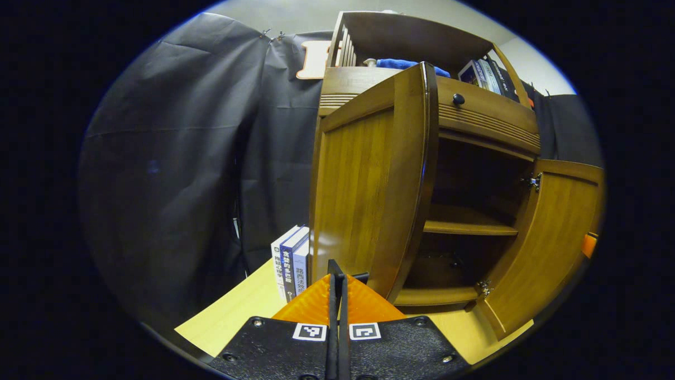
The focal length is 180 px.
<question>What's the depth of the spot at <263, 208> in this frame? I need it in inches. Roughly is fine. Format: JSON</question>
<answer>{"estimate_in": 27}</answer>
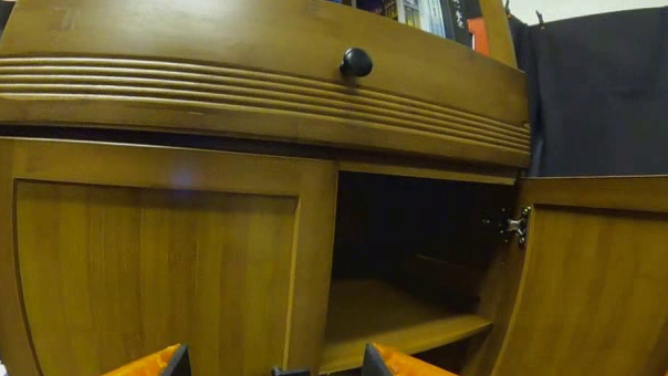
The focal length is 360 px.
<question>What's the depth of the spot at <447, 289> in this frame? I need it in inches. Roughly is fine. Format: JSON</question>
<answer>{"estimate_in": 19}</answer>
